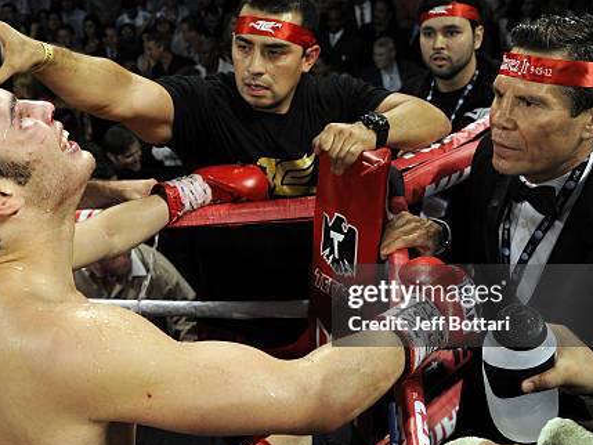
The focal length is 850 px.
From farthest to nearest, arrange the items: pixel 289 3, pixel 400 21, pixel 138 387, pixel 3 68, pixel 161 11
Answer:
pixel 161 11 > pixel 400 21 > pixel 289 3 > pixel 3 68 > pixel 138 387

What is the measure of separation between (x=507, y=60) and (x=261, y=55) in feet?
2.76

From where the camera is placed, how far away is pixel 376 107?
9.23 feet

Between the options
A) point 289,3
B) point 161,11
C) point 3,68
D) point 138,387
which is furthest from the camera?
point 161,11

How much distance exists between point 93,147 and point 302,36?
7.05ft

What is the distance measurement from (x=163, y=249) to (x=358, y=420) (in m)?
2.82

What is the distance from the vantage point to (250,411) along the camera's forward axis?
1.52m

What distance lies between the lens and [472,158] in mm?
2543

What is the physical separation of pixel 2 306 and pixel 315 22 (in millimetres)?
1653

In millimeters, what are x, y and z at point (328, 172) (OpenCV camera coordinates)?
(77, -123, 2079)

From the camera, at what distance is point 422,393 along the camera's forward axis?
1.75 m

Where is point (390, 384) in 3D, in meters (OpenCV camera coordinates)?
(0.18, 0.31, 1.63)

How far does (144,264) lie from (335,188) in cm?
167

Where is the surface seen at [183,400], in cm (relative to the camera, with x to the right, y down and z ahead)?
(-20, 31, 150)

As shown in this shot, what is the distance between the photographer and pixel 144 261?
3.55 m

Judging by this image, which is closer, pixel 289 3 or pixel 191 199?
pixel 191 199

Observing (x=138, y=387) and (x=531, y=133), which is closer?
(x=138, y=387)

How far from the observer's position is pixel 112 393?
1502 millimetres

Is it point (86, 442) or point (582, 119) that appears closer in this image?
point (86, 442)

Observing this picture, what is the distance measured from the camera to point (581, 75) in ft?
6.99

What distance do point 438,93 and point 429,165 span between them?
1777 millimetres

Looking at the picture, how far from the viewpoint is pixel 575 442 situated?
162cm

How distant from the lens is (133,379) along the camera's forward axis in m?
1.50
